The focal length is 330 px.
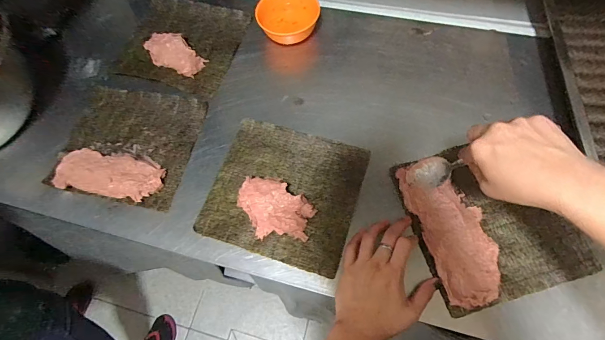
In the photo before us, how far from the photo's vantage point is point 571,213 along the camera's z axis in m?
0.261

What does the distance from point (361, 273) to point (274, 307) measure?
872mm

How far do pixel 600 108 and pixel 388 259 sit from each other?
0.375 meters

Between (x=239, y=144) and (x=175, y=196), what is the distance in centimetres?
11.9

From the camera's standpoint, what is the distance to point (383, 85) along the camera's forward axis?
1.762ft

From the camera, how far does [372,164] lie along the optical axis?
0.476 meters

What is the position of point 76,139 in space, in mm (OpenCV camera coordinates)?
(-349, -47, 511)

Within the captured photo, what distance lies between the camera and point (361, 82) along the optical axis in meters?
0.541

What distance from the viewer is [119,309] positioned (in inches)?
48.40

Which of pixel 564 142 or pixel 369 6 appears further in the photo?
pixel 369 6

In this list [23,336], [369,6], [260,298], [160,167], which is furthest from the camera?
[260,298]

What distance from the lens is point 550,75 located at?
51.6cm

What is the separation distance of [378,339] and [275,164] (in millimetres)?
259

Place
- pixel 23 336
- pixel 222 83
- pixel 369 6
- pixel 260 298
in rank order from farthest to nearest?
1. pixel 260 298
2. pixel 23 336
3. pixel 369 6
4. pixel 222 83

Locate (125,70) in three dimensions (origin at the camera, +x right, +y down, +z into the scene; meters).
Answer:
(-0.298, -0.168, 0.559)

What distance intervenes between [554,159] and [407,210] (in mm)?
194

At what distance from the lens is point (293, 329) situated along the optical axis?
1.153 metres

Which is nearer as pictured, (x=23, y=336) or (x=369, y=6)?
(x=369, y=6)

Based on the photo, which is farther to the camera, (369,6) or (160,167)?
(369,6)

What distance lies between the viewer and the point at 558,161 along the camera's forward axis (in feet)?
0.889

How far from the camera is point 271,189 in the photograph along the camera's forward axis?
43.7 centimetres

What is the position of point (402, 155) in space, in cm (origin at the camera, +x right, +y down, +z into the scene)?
(14.6, -2.1, 48.6)

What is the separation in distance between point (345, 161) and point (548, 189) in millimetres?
251
